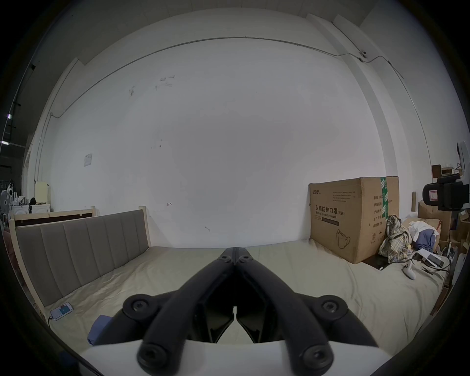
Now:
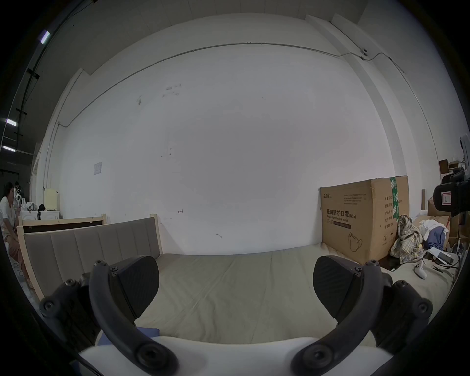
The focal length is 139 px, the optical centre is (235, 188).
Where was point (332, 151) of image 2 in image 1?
[323, 148]
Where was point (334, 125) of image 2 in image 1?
[326, 123]
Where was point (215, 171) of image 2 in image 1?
[205, 164]
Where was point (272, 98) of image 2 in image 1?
[266, 93]
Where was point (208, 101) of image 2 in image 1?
[201, 93]
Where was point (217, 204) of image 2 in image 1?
[206, 197]
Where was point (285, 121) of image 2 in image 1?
[277, 116]
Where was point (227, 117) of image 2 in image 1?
[219, 110]
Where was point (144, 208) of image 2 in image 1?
[133, 200]
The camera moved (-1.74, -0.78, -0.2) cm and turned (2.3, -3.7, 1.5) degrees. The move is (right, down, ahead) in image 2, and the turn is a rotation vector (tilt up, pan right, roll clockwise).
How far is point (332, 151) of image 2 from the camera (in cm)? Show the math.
In image 1: (323, 148)
Lens distortion: too large to triangulate
Estimated depth ≈ 110.2 cm
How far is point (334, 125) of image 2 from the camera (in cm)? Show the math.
In image 1: (326, 123)
Lens distortion: too large to triangulate
Estimated depth ≈ 111.3 cm
